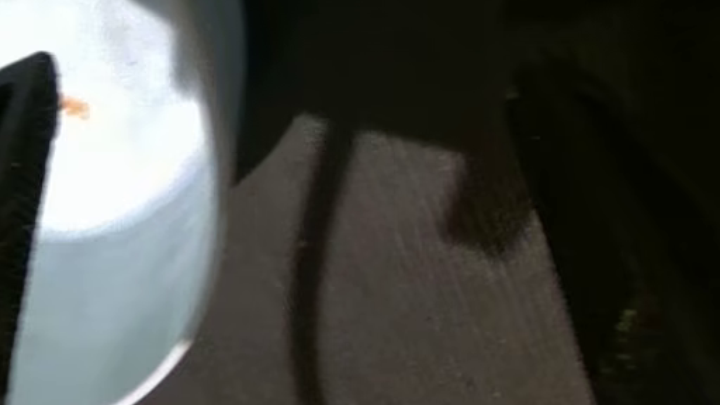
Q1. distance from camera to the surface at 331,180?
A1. Maybe 16.4 cm.

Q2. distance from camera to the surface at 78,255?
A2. Maybe 17.7 cm.

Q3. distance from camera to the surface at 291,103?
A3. Maybe 15.8 cm.

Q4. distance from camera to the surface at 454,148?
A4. Maybe 15.7 cm.

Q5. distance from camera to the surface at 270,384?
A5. Maybe 18.9 cm.

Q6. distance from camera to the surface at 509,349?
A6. Maybe 17.4 cm.

